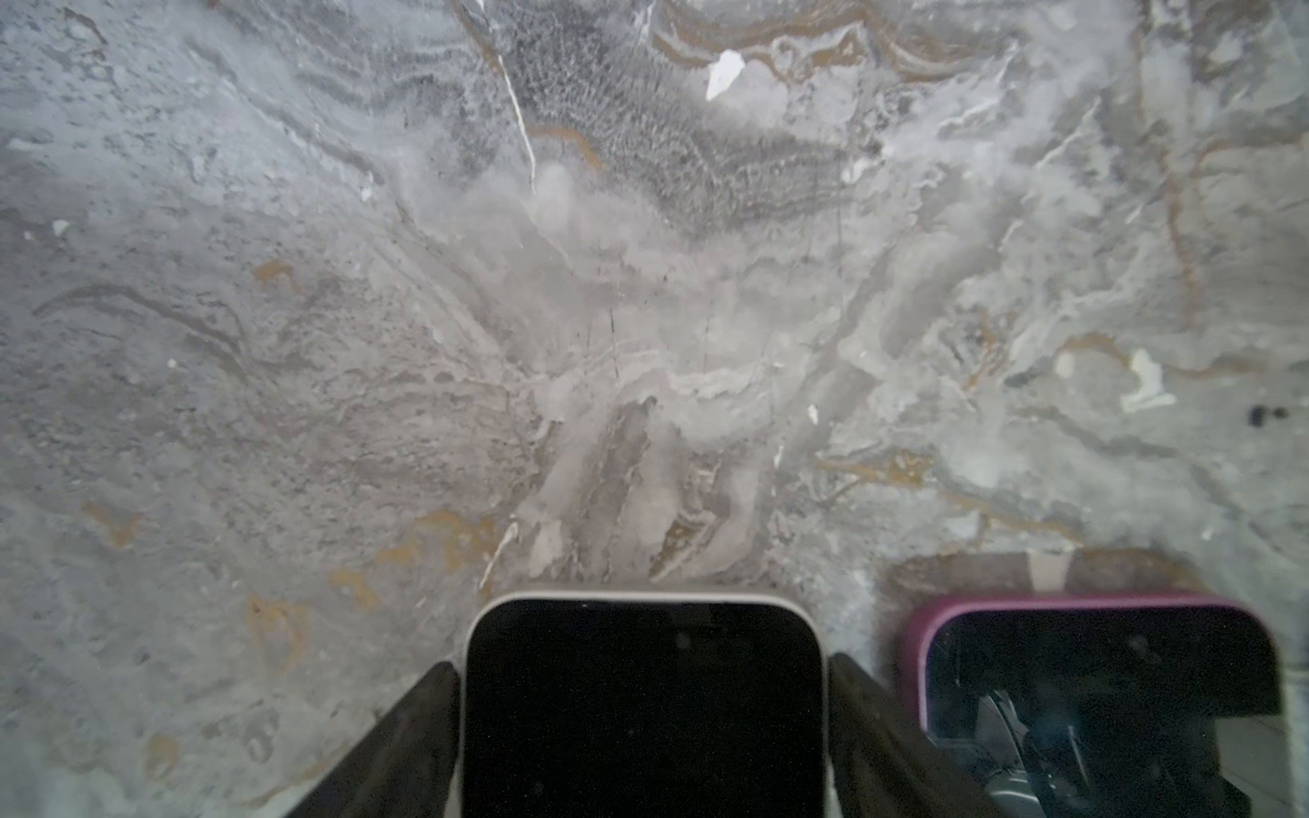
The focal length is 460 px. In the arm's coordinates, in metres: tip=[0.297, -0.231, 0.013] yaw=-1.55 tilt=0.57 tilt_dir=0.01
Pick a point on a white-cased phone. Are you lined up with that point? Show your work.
White-cased phone: at (642, 707)
Going straight down, the gripper lands at: (637, 688)
Error right in the picture ≈ 0.001 m
Error up in the picture ≈ -0.001 m
Picture right, in the arm's axes = (cos(yaw), sin(yaw)) = (cos(-1.55), sin(-1.55)) = (0.021, -1.000)
Picture up, in the arm's axes = (-sin(yaw), cos(yaw)) = (1.000, 0.021)
Move = error right × picture right + error up × picture up = 0.001 × (0.021, -1.000) + (-0.001) × (1.000, 0.021) = (-0.001, -0.001) m
New position = tip + move = (0.297, -0.231) + (-0.001, -0.001) = (0.296, -0.232) m
Distance to move = √((-0.001)² + (-0.001)²) = 0.001 m
Lined up (within 0.02 m)? 0.001 < 0.02, so yes
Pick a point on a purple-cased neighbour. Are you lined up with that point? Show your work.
Purple-cased neighbour: at (1099, 673)
Going straight down, the gripper lands at: (637, 688)
Error right in the picture ≈ 0.091 m
Error up in the picture ≈ 0.005 m
Picture right, in the arm's axes = (cos(yaw), sin(yaw)) = (cos(-1.55), sin(-1.55)) = (0.021, -1.000)
Picture up, in the arm's axes = (-sin(yaw), cos(yaw)) = (1.000, 0.021)
Move = error right × picture right + error up × picture up = 0.091 × (0.021, -1.000) + 0.005 × (1.000, 0.021) = (0.007, -0.091) m
New position = tip + move = (0.297, -0.231) + (0.007, -0.091) = (0.304, -0.322) m
Distance to move = √(0.007² + (-0.091)²) = 0.091 m
Lined up (within 0.02 m)? 0.091 ≥ 0.02, so no
